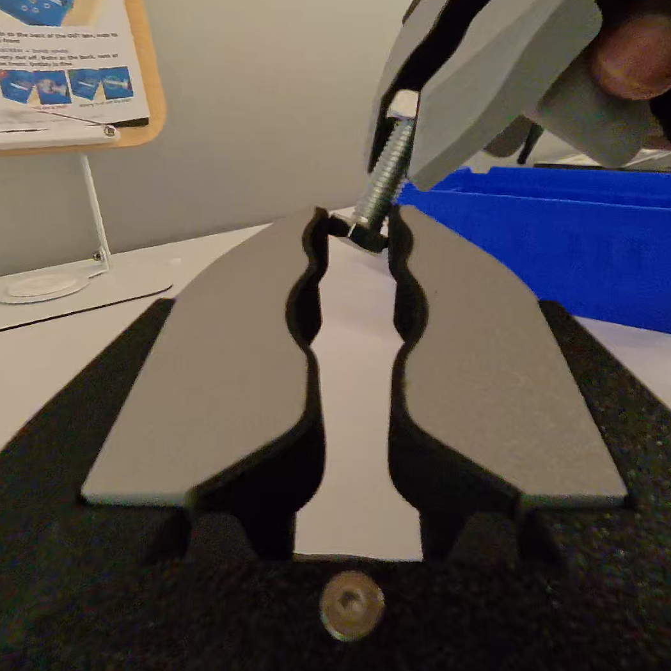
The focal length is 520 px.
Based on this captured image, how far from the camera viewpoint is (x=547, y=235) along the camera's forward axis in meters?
0.406

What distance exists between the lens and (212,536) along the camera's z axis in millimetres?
64

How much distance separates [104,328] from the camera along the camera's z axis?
0.458 metres

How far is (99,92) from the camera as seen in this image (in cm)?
54.1

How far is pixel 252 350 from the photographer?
87 millimetres

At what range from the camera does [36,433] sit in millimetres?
75

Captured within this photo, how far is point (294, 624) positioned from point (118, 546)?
0.076 feet

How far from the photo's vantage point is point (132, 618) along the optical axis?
5.5 cm

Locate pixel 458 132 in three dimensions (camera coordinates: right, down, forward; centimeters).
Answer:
(2.8, -4.7, 11.0)

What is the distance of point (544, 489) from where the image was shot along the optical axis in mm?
67

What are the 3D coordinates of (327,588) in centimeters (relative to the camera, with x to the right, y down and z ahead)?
(-0.1, 2.4, 5.6)

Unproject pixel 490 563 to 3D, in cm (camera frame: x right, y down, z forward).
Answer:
(1.7, 2.4, 6.1)

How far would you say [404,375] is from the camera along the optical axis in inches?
3.22
